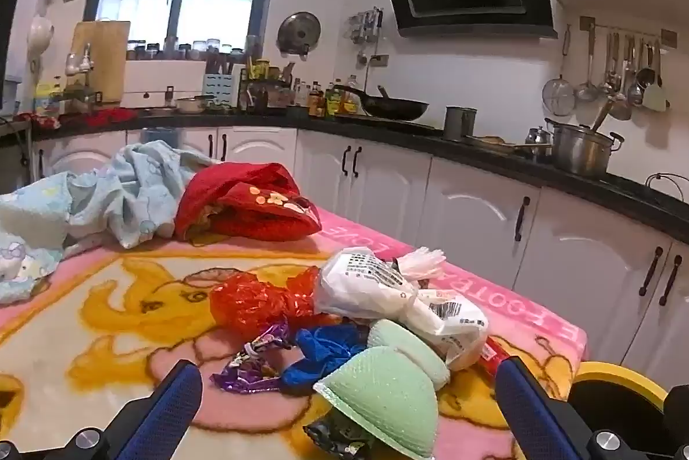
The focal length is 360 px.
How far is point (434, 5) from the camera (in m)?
1.381
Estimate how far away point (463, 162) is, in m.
1.016
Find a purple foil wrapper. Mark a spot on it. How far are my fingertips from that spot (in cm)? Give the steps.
Where the fingertips would meet: at (342, 361), depth: about 13.1 cm
Purple foil wrapper: at (248, 374), depth: about 27.1 cm
Forward = object depth - fingertip depth = 27.1 - 13.1 = 14.0 cm
Right of the fingertips: about -7.6 cm
Down from the fingertips: about 5.0 cm
Distance = sqrt(forward^2 + right^2 + down^2) = sqrt(14.0^2 + (-7.6)^2 + 5.0^2) = 16.7 cm
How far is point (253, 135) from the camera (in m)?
1.552
